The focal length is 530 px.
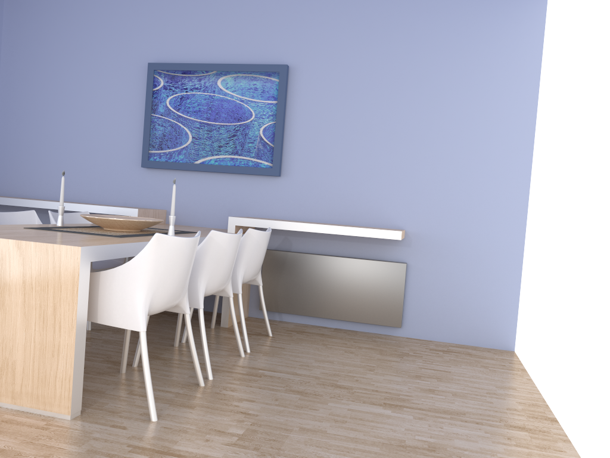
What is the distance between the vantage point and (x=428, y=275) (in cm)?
411

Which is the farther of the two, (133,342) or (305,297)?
(305,297)

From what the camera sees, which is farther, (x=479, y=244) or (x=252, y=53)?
(x=252, y=53)

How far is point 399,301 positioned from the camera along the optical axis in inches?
161

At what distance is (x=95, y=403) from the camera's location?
7.79 ft

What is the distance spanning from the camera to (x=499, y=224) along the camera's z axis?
13.1 feet

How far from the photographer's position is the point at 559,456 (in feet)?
7.21

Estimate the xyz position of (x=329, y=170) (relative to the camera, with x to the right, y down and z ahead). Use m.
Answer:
(0.20, -0.47, 4.28)

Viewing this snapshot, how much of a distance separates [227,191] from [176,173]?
0.51 meters

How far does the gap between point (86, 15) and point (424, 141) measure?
3.23 m

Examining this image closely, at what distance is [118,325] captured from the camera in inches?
90.3

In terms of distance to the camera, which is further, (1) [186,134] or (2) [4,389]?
(1) [186,134]

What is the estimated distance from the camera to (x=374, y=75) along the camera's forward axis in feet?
13.7

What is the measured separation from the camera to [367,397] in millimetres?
2726

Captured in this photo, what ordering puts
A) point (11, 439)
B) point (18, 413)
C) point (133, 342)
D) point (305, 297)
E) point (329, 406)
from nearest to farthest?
point (11, 439), point (18, 413), point (329, 406), point (133, 342), point (305, 297)

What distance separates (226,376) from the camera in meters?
2.88

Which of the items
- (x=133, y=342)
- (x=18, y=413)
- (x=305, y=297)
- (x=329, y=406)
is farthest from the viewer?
(x=305, y=297)

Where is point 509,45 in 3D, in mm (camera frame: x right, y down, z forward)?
(1527, -1372, 3943)

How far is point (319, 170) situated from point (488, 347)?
1901 millimetres

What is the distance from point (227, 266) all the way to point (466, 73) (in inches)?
94.6

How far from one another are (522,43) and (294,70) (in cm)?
175

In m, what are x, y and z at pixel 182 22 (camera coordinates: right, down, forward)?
(-1.06, -1.78, 4.56)

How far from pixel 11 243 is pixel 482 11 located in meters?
3.55
